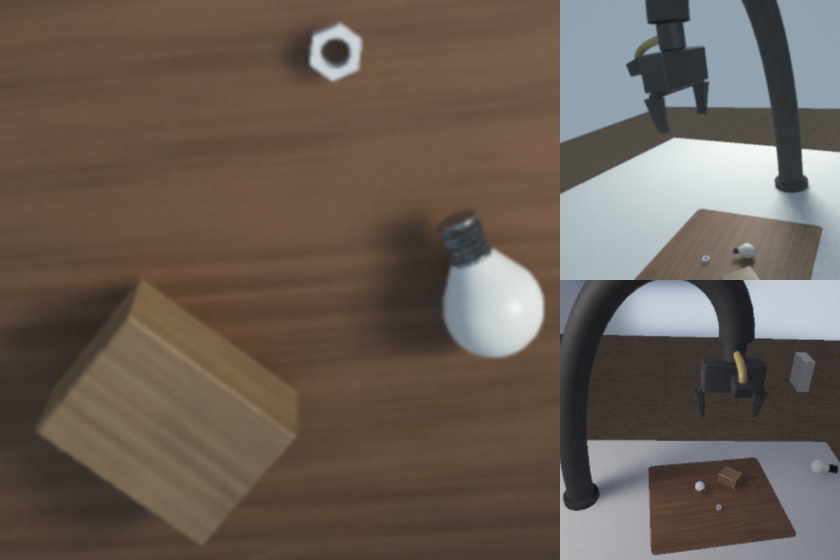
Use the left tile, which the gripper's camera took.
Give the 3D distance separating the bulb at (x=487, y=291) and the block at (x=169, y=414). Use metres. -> 0.092 m
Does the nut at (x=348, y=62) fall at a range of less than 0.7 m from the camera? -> yes
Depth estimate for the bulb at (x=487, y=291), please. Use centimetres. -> 36.9 cm
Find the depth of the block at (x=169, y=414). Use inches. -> 14.8 in
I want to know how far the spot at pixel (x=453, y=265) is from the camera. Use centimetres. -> 37.6 cm
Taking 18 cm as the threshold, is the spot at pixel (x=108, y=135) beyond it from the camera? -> yes
